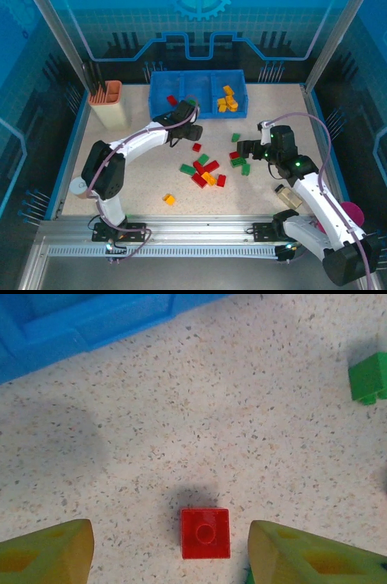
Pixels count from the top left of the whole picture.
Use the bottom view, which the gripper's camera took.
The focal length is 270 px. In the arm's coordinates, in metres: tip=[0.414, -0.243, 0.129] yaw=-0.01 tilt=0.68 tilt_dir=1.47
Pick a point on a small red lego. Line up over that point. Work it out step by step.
Small red lego: at (205, 533)
Going straight down, the gripper lands at: (159, 511)
Gap right in the image ≈ 0.030 m
Gap up in the image ≈ -0.013 m
Image right, in the arm's axes = (cos(yaw), sin(yaw)) = (cos(-0.01), sin(-0.01)) = (1.000, -0.010)
Image up, in the arm's axes = (-sin(yaw), cos(yaw)) = (0.010, 1.000)
Move = gap right × image right + gap up × image up = 0.030 × (1.000, -0.010) + (-0.013) × (0.010, 1.000) = (0.030, -0.013) m
Target = tip + move = (0.414, -0.243) + (0.030, -0.013) = (0.444, -0.256) m
Length of the move = √(0.030² + (-0.013)²) = 0.033 m
Lined up already (within 0.02 m)? 0.033 ≥ 0.02, so no
